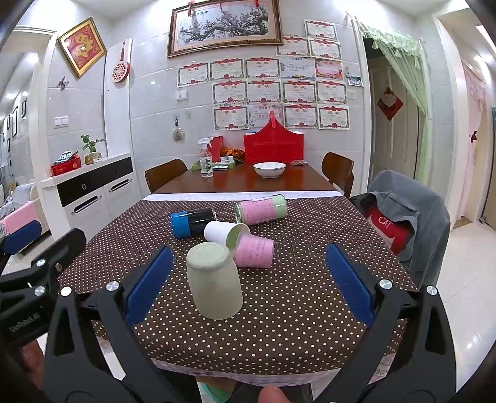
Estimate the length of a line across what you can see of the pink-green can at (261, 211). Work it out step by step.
Physical span ≈ 6.3 cm
Opposite edges: (259, 198), (263, 222)
Span in the image = sqrt((263 - 259)^2 + (222 - 198)^2) = 24 px
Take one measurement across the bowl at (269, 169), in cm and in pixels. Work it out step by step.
Physical span ≈ 14.8 cm
Opposite edges: (254, 170), (284, 170)
Span in the image = 284 - 254 = 30 px
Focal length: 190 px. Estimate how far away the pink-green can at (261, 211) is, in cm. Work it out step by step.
Distance from the camera = focal length * physical span / span in the image = 190 * 6.3 / 24 = 49.9 cm
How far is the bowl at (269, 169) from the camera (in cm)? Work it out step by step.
Distance from the camera = focal length * physical span / span in the image = 190 * 14.8 / 30 = 93.7 cm
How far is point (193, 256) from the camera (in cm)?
23.2
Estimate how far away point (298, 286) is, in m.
0.295
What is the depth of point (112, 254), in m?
0.377
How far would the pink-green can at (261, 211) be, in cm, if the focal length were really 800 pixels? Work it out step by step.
Distance from the camera = focal length * physical span / span in the image = 800 * 6.3 / 24 = 210.0 cm
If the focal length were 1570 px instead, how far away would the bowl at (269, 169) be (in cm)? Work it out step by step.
Distance from the camera = focal length * physical span / span in the image = 1570 * 14.8 / 30 = 774.5 cm
